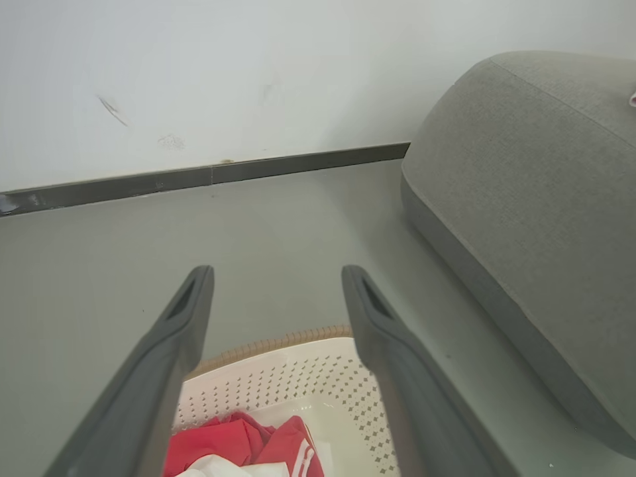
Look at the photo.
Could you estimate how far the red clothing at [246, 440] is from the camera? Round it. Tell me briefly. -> 32 cm, roughly.
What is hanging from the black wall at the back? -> The wall is white, and nothing hangs on it
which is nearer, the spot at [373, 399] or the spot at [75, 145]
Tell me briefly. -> Going with the spot at [373, 399].
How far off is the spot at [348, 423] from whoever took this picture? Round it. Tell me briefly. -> About 39 cm from the camera.
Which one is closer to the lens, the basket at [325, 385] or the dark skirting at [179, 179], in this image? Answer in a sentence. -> The basket sits closer.
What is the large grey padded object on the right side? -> Part of a sofa or upholstered seat
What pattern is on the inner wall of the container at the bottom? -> Rows of small holes
